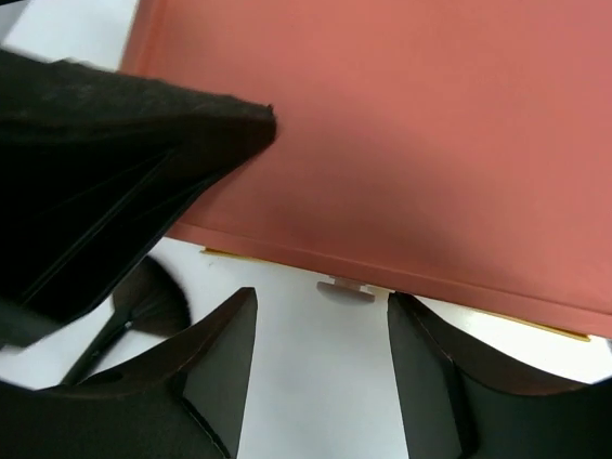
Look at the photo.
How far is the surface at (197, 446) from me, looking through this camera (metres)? roughly 0.082 m
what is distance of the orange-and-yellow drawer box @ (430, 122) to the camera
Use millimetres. roughly 119 mm
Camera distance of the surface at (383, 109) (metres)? roughly 0.124 m
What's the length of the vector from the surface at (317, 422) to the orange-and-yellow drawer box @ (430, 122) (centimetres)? roughly 20.4 cm
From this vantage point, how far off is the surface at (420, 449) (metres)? roughly 0.098 m
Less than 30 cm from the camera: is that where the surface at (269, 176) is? yes
